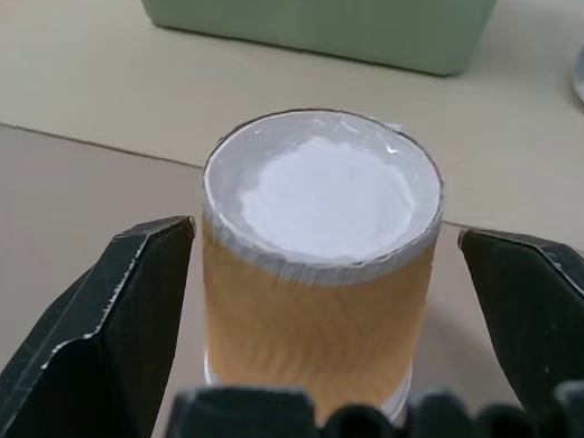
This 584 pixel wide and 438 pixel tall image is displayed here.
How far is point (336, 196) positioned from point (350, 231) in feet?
0.034

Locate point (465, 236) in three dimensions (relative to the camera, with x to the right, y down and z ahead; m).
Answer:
(0.039, 0.004, 0.098)

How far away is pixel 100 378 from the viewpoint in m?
0.060

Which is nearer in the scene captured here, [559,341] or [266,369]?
[559,341]

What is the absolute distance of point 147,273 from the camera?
0.071 m

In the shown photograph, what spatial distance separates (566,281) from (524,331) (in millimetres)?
14

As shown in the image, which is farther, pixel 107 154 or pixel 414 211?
pixel 107 154

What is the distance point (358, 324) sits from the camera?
0.086 m

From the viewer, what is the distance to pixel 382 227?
0.085 meters

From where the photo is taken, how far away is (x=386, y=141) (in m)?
0.103

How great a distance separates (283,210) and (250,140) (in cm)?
2.3

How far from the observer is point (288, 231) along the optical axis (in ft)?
0.266

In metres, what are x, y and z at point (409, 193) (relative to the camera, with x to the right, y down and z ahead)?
(0.024, -0.005, 0.092)

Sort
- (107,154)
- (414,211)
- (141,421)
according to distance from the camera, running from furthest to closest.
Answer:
1. (107,154)
2. (414,211)
3. (141,421)

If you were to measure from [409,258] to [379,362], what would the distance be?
2.8 centimetres

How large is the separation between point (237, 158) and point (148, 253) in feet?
0.105

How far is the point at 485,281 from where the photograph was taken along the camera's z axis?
0.090 m

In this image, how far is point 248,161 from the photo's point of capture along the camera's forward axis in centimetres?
9.6

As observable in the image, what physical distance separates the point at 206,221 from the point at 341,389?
0.044m

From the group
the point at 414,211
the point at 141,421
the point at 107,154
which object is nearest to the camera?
the point at 141,421

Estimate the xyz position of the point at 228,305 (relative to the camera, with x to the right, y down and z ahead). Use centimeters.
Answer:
(-1.3, 1.7, 8.9)

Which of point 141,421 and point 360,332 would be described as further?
point 360,332

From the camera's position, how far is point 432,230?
8.6cm
